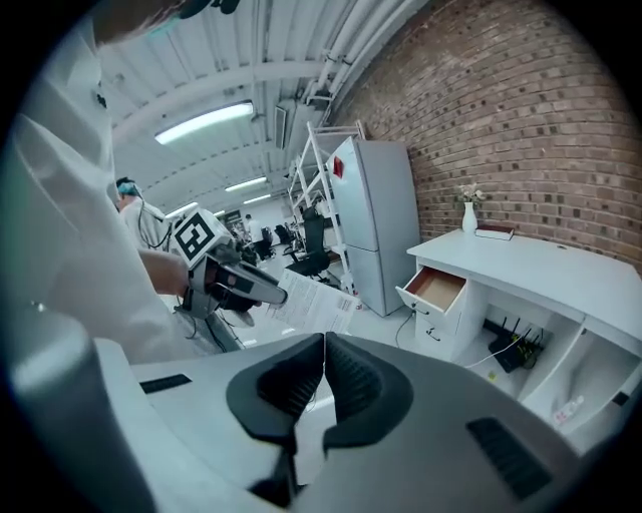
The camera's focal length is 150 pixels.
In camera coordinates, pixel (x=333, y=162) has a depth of 130 centimeters.
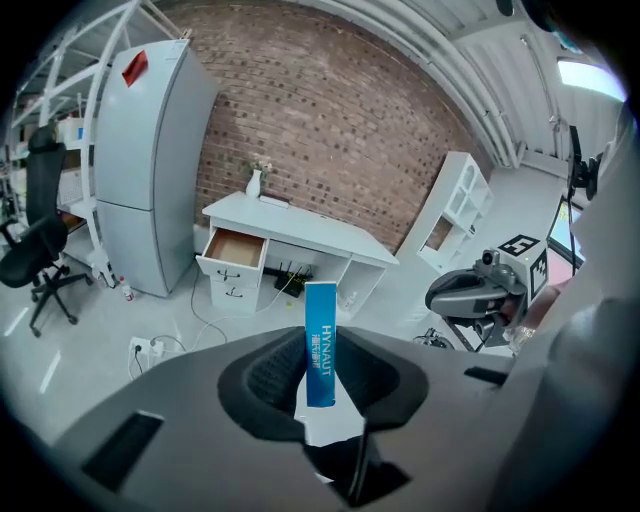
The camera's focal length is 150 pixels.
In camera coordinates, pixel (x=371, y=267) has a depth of 127 centimeters.
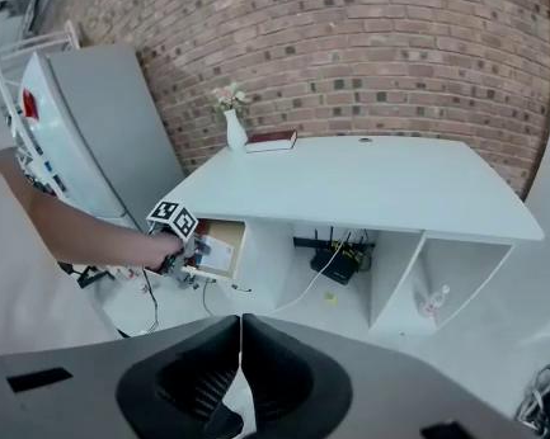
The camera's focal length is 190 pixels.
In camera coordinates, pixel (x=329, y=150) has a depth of 82 centimeters.
